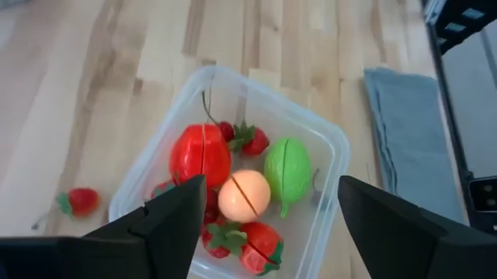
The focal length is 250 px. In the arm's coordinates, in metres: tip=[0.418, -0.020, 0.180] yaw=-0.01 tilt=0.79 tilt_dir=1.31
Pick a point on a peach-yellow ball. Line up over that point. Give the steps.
Peach-yellow ball: at (244, 196)
Going straight down, the gripper lands at: (227, 218)
Gap right in the picture: about 0.012 m
Gap up in the picture: about 0.017 m
Picture right, in the arm's axes = (cos(yaw), sin(yaw)) = (cos(-0.01), sin(-0.01)) = (1.000, -0.010)
Picture up, in the arm's axes = (-sin(yaw), cos(yaw)) = (0.010, 1.000)
Move = gap right * picture right + gap up * picture up = 0.012 * (1.000, -0.010) + 0.017 * (0.010, 1.000) = (0.012, 0.017) m
Target = tip + move = (0.418, -0.020) + (0.012, 0.017) = (0.430, -0.003) m
Distance to move = sqrt(0.012^2 + 0.017^2) = 0.021 m
Lined up before moving (within 0.02 m)? 0.021 >= 0.02, so no
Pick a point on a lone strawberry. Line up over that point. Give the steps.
Lone strawberry: at (79, 201)
Going straight down, the gripper lands at: (227, 218)
Gap right in the picture: about -0.129 m
Gap up in the picture: about 0.013 m
Picture right, in the arm's axes = (cos(yaw), sin(yaw)) = (cos(-0.01), sin(-0.01)) = (1.000, -0.010)
Picture up, in the arm's axes = (-sin(yaw), cos(yaw)) = (0.010, 1.000)
Move = gap right * picture right + gap up * picture up = -0.129 * (1.000, -0.010) + 0.013 * (0.010, 1.000) = (-0.129, 0.014) m
Target = tip + move = (0.418, -0.020) + (-0.129, 0.014) = (0.289, -0.006) m
Distance to move = sqrt((-0.129)^2 + 0.014^2) = 0.130 m
Lined up before moving (within 0.02 m)? 0.130 >= 0.02, so no
